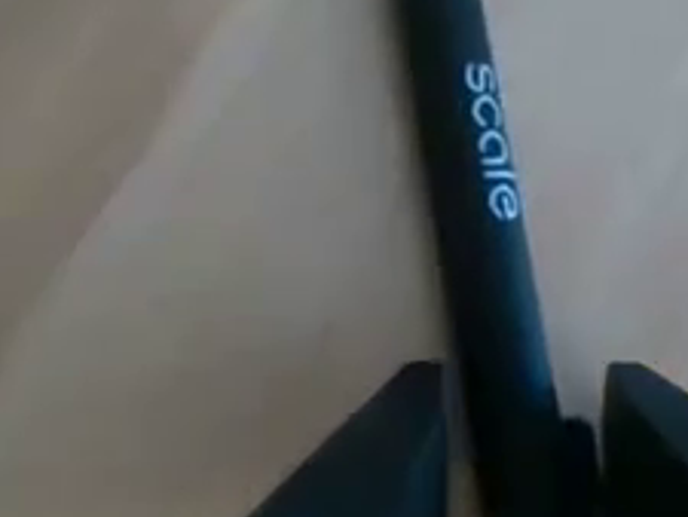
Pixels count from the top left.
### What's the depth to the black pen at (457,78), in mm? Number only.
101

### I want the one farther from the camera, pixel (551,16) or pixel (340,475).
pixel (551,16)

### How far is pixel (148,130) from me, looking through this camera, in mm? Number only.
101

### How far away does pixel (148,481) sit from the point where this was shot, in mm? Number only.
96

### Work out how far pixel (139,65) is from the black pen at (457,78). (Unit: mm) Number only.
32

